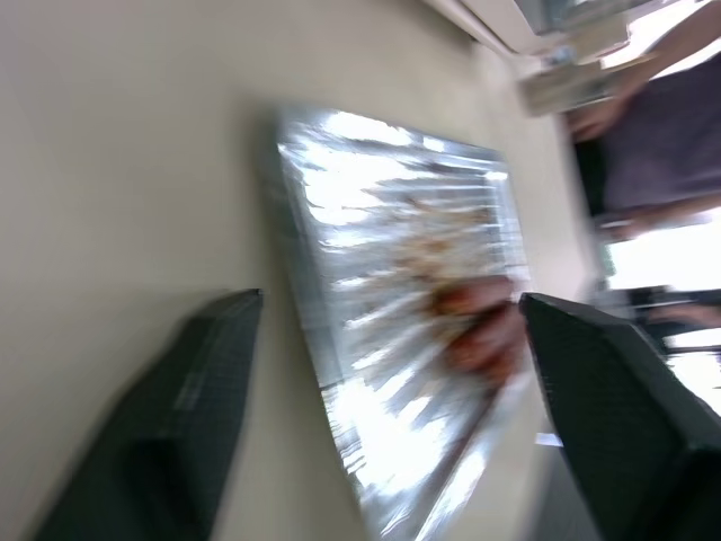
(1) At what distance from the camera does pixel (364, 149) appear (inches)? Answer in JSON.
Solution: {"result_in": 5.8}
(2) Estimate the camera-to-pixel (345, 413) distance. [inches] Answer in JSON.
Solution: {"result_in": 4.5}
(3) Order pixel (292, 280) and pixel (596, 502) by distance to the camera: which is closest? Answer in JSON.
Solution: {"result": "pixel (596, 502)"}
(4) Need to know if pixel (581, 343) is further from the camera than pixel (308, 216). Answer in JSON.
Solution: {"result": false}
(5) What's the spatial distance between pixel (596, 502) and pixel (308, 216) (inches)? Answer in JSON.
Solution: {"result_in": 3.5}
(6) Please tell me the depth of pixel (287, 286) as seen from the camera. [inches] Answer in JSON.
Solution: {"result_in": 4.4}
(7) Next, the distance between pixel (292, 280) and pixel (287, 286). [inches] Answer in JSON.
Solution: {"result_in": 0.1}
